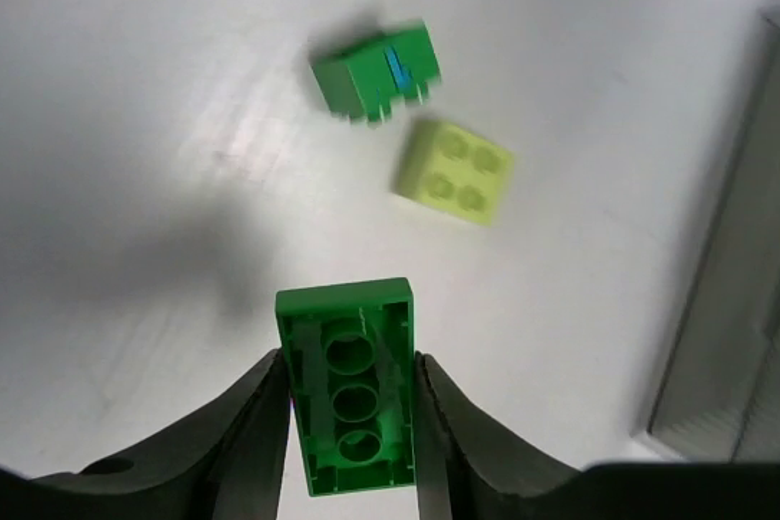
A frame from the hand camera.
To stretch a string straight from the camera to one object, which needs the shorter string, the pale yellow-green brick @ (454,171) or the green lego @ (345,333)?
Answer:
The green lego
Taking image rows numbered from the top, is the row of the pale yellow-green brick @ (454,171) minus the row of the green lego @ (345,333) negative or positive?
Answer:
Negative
